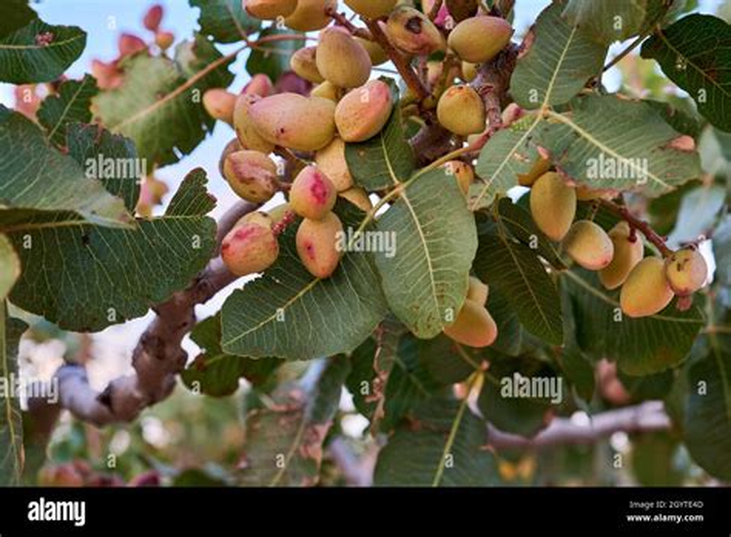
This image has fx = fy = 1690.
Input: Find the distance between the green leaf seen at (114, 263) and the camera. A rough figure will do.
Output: 49 centimeters
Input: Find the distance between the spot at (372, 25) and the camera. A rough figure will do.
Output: 49 centimeters
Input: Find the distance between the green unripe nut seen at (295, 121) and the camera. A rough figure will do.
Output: 48 centimeters
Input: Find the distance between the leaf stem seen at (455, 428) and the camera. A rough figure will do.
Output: 66 centimeters
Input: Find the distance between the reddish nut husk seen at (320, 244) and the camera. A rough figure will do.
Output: 48 centimeters
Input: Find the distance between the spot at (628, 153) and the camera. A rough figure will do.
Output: 47 centimeters
